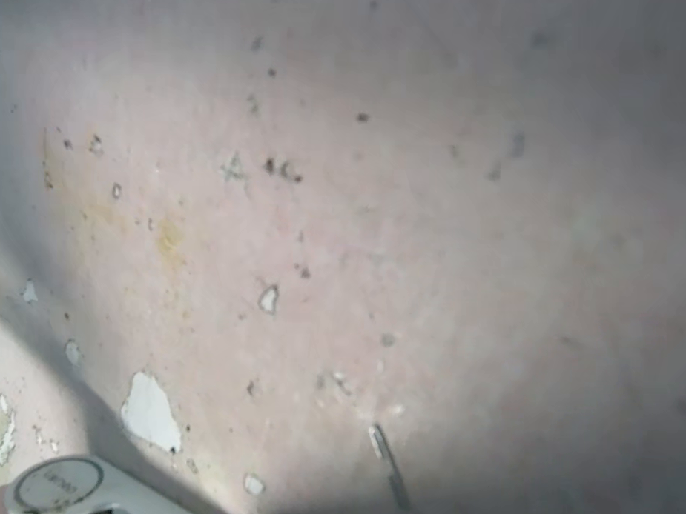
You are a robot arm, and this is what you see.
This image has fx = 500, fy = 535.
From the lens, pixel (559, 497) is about 6.6cm away.
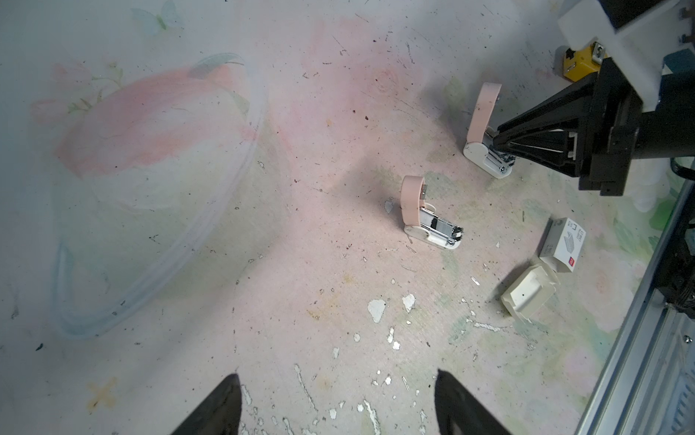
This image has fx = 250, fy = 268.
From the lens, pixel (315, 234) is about 24.4cm away.
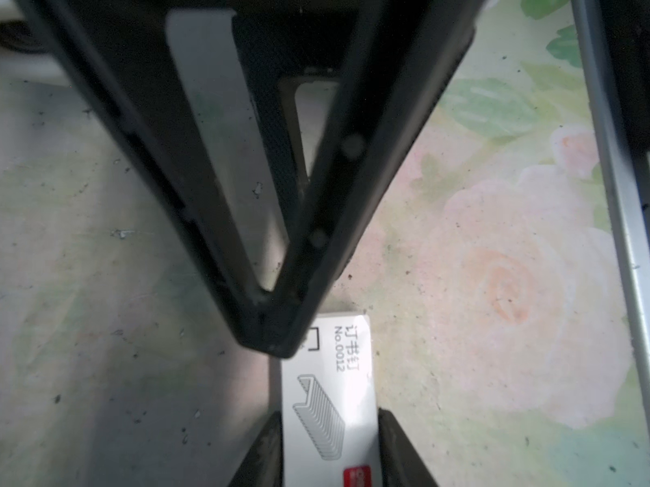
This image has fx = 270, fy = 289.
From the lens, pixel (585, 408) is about 9.7cm away.
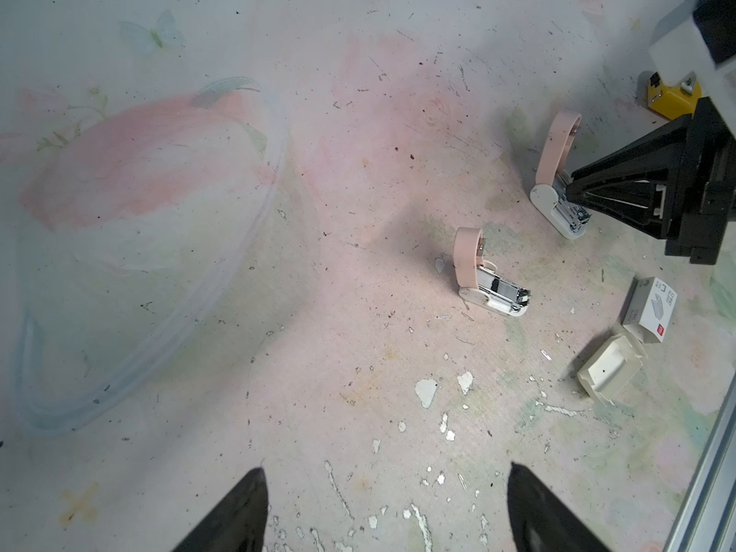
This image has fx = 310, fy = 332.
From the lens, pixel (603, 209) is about 25.5cm away.
